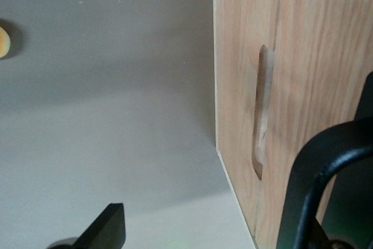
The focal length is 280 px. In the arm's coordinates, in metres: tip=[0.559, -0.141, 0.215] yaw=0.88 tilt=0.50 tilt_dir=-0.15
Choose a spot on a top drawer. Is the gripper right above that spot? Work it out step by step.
Top drawer: at (369, 33)
Spot straight below the gripper: (165, 51)
Offset right in the image ≈ 0.062 m
Offset up in the image ≈ 0.098 m
Image right, in the arm's axes = (cos(yaw), sin(yaw)) = (cos(0.88), sin(0.88)) = (0.637, 0.771)
Image up, in the arm's axes = (-sin(yaw), cos(yaw)) = (-0.771, 0.637)
Move = offset right · image right + offset up · image up = 0.062 · (0.637, 0.771) + 0.098 · (-0.771, 0.637) = (-0.036, 0.110) m
Goal = tip + move = (0.559, -0.141) + (-0.036, 0.110) = (0.523, -0.031) m
Distance to move = √((-0.036)² + 0.110²) = 0.116 m
Lined up (within 0.02 m)? 0.116 ≥ 0.02, so no
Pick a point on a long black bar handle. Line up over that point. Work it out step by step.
Long black bar handle: at (313, 173)
Spot straight below the gripper: (165, 51)
Offset right in the image ≈ 0.030 m
Offset up in the image ≈ 0.060 m, ignoring height (the point only appears below the landing spot because of the viewpoint)
Image right, in the arm's axes = (cos(yaw), sin(yaw)) = (cos(0.88), sin(0.88)) = (0.637, 0.771)
Image up, in the arm's axes = (-sin(yaw), cos(yaw)) = (-0.771, 0.637)
Move = offset right · image right + offset up · image up = 0.030 · (0.637, 0.771) + 0.060 · (-0.771, 0.637) = (-0.027, 0.061) m
Goal = tip + move = (0.559, -0.141) + (-0.027, 0.061) = (0.532, -0.080) m
Distance to move = √((-0.027)² + 0.061²) = 0.067 m
Lined up before the move (within 0.02 m)? 0.067 ≥ 0.02, so no
